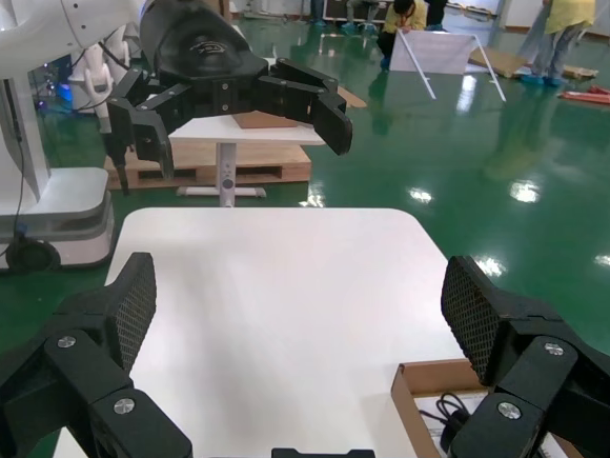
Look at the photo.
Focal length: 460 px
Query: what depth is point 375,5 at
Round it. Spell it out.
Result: five hundred eighty-seven centimetres
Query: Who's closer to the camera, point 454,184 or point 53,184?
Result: point 53,184
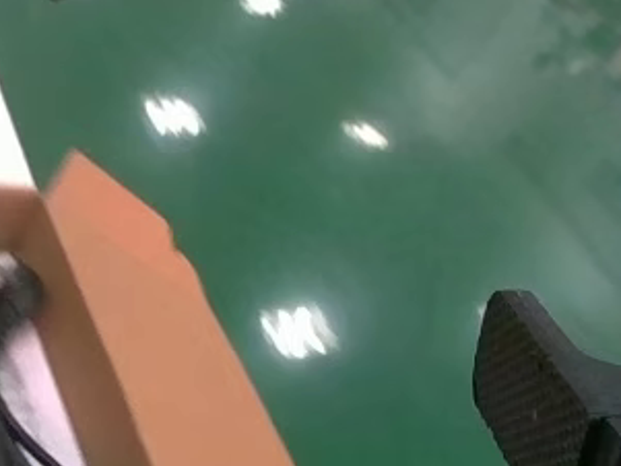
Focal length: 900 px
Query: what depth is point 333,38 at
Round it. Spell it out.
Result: two hundred sixty-eight centimetres
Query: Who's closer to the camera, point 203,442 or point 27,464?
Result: point 27,464
